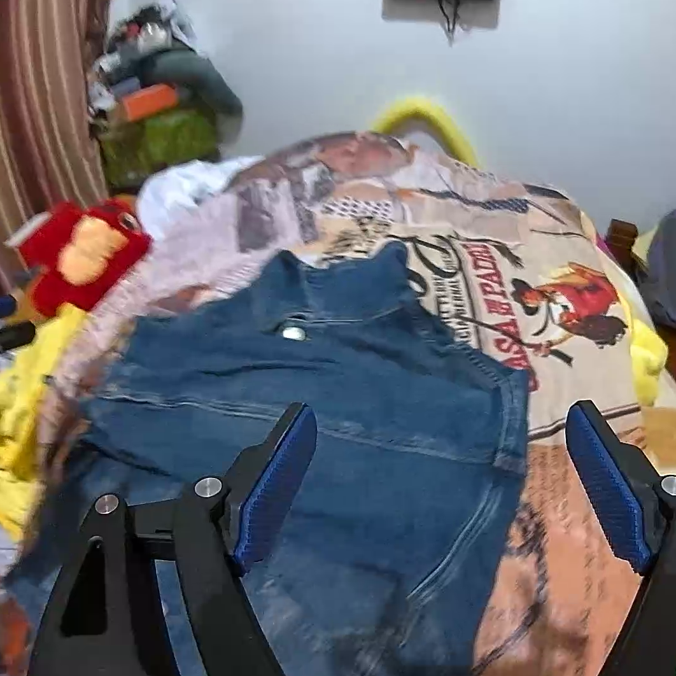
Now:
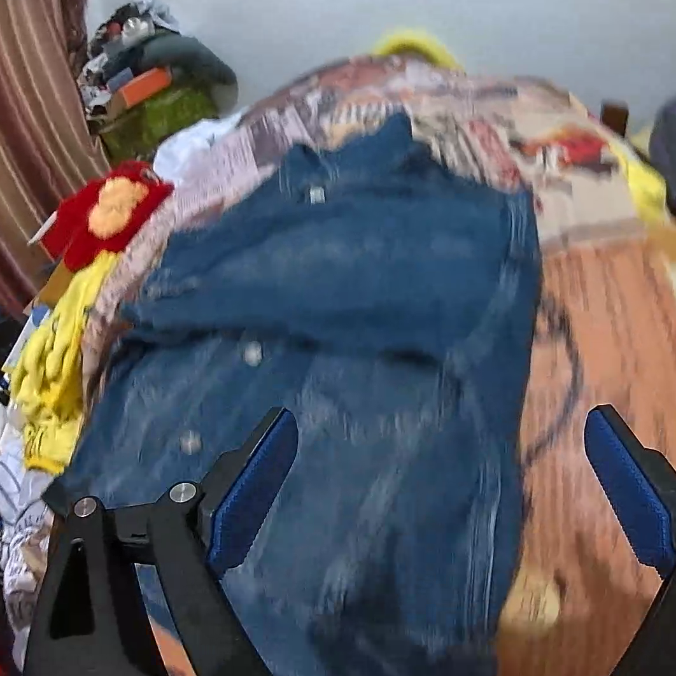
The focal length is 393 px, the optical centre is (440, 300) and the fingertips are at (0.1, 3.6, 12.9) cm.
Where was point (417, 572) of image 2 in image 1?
out of view
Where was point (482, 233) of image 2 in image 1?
[469, 429]
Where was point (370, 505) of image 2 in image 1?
out of view
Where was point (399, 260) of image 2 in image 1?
[375, 445]
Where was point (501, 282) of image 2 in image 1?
[481, 500]
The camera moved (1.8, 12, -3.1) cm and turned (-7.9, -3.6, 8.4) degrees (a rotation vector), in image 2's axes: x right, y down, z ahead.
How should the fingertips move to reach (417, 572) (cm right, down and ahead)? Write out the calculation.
Same point in image 1: out of view, so can't triangulate
Estimated depth ≈ 16.6 cm
Right of the camera ≈ -1.2 cm
Down from the camera ≈ 13.9 cm
Offset = (right, down, depth) - fingertips = (-1.2, 13.9, 16.6) - (0.1, 3.6, 12.9) = (-1.3, 10.3, 3.7) cm
Between the fingers? no
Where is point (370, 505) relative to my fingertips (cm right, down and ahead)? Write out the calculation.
Same point in image 1: out of view, so can't triangulate
Estimated depth ≈ 20.1 cm
Right of the camera ≈ -4.0 cm
Down from the camera ≈ 11.7 cm
Offset = (right, down, depth) - fingertips = (-4.0, 11.7, 20.1) - (0.1, 3.6, 12.9) = (-4.1, 8.1, 7.2) cm
Between the fingers? no
